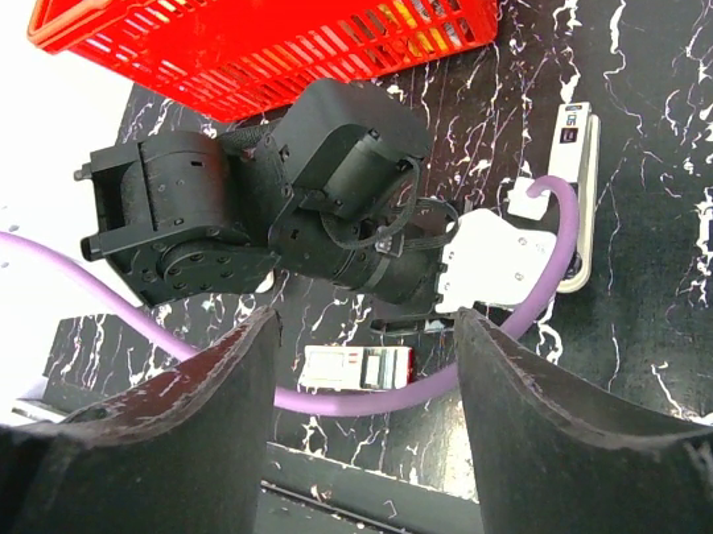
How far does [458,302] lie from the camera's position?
1.018 ft

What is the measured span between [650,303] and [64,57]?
891 millimetres

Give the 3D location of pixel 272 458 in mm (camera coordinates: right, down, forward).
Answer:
(-85, 194, 529)

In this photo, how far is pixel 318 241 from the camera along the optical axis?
0.968 ft

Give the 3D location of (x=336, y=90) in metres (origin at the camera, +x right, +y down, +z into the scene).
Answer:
(-0.010, -0.084, 0.245)

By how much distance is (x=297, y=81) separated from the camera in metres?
0.58

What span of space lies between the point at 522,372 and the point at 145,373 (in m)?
0.64

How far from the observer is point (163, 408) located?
0.265 feet

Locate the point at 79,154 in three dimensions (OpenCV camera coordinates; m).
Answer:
(-0.450, -0.183, 0.848)

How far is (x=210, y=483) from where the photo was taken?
0.09 m

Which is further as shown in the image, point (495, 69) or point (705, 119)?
point (495, 69)

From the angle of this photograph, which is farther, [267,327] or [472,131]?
[472,131]

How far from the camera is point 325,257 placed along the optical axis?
0.996 ft

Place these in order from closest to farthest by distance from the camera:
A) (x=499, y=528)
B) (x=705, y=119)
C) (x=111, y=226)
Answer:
(x=499, y=528)
(x=111, y=226)
(x=705, y=119)

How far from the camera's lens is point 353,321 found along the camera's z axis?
1.671ft

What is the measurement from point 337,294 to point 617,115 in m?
0.30

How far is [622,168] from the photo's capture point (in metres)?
0.41

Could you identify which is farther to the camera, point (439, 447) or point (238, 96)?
point (238, 96)

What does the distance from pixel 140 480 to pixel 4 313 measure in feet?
0.80

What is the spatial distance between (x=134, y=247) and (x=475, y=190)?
324mm

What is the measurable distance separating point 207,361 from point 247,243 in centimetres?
16.7

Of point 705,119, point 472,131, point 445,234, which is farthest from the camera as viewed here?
point 472,131

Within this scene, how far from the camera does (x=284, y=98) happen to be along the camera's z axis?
0.62 meters
